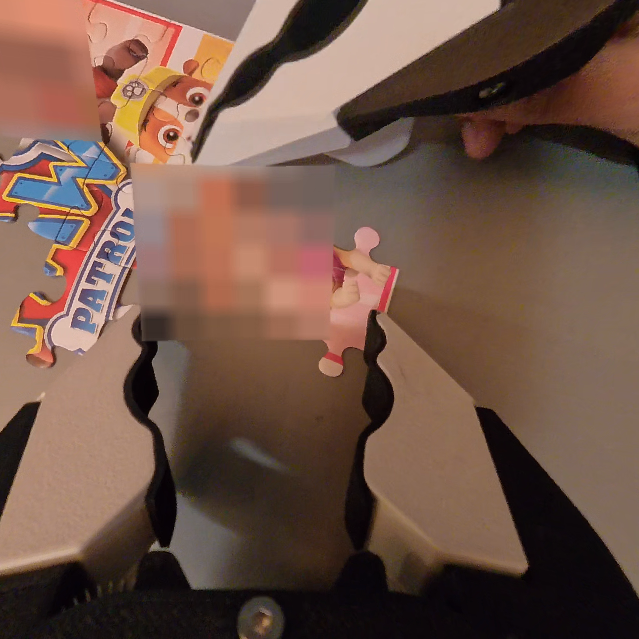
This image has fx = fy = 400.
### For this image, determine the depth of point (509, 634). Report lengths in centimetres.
5.3 cm.

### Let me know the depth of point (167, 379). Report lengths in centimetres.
14.1 cm.

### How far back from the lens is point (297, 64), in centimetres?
11.9 cm.

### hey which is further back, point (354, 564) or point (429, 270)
Point (429, 270).

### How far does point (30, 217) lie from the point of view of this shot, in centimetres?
14.8 cm.

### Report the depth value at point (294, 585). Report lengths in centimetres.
12.9 cm.

